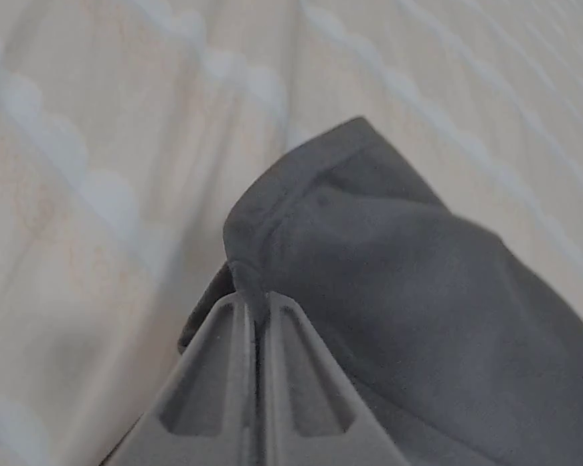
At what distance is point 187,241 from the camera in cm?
11.8

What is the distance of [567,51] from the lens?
1.024 ft

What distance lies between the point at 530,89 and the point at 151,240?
0.30m

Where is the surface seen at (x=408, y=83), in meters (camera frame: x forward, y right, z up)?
(0.181, 0.069, 0.081)

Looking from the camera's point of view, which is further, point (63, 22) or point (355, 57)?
point (355, 57)

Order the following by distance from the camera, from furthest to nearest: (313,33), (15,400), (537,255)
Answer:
(537,255) → (313,33) → (15,400)

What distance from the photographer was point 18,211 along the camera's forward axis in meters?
0.10

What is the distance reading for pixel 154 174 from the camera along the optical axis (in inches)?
4.65

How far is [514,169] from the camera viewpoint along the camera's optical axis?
200 mm

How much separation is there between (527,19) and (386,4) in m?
0.23

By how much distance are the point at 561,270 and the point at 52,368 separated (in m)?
0.26

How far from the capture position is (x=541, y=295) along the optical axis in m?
0.17

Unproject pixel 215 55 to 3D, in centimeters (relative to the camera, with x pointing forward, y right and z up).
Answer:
(13.6, -3.3, 7.7)

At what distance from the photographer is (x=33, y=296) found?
96mm

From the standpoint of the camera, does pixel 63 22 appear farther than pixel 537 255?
No

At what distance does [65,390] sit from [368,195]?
5.01 inches

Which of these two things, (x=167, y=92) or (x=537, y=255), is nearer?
(x=167, y=92)

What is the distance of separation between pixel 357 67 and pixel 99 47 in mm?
129

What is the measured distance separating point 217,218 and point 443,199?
0.11 meters

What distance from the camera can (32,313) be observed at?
0.10 meters

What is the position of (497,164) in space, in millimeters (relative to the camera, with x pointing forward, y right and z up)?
(194, 125, 35)

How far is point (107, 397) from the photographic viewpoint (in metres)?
0.10

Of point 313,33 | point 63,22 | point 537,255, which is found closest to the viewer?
point 63,22
